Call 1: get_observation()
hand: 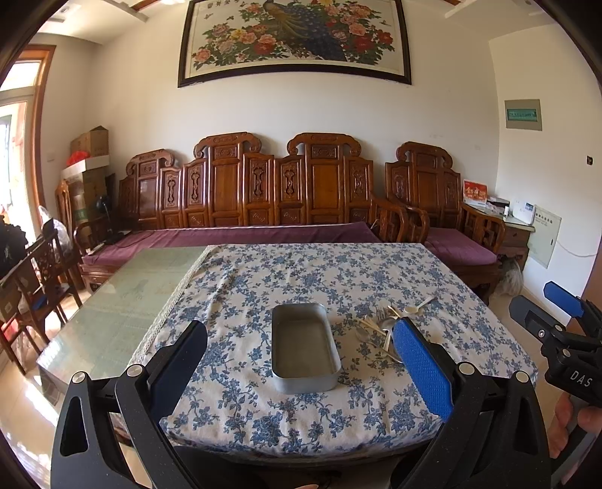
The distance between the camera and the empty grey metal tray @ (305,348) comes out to 47.1 cm.
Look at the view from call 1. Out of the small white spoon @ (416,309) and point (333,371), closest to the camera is point (333,371).
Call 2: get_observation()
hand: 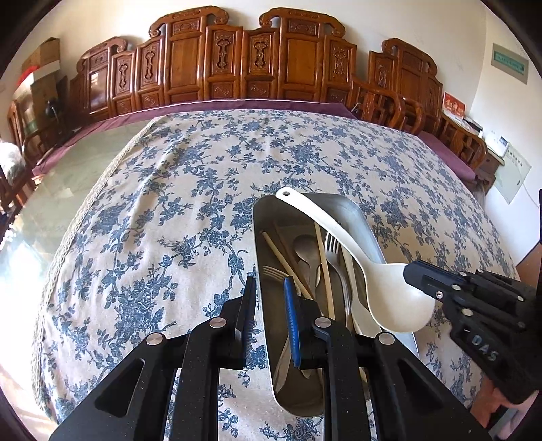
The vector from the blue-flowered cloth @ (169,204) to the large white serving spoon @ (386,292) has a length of 29.4 cm.
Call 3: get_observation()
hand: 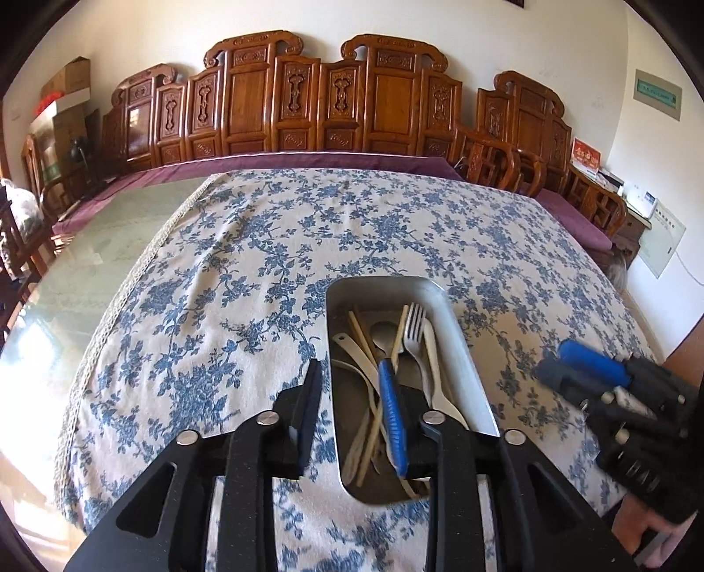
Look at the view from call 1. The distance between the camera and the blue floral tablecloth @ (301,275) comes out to 75.7 cm.
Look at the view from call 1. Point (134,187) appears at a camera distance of 152.8 cm.
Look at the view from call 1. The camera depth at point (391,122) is 143.6 cm.
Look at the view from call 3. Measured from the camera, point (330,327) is 28.6 cm away.
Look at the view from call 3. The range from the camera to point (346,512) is 16.4 cm.
